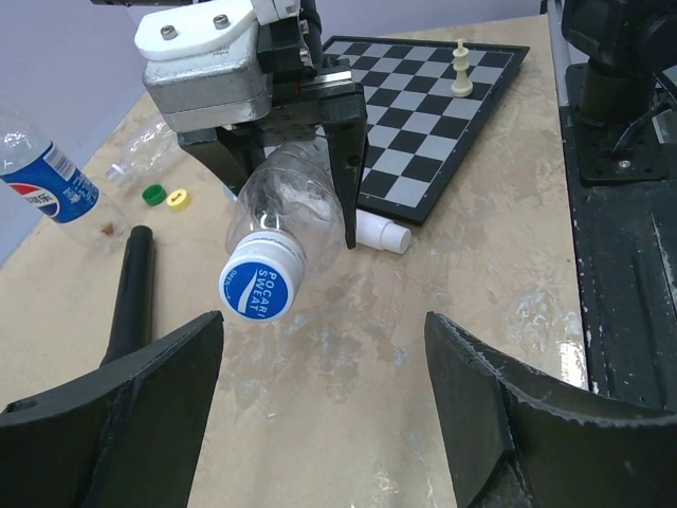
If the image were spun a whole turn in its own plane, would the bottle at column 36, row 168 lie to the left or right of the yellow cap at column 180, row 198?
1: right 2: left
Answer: 2: left
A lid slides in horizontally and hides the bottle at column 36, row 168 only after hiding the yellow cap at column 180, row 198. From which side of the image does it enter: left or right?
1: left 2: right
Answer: 2: right
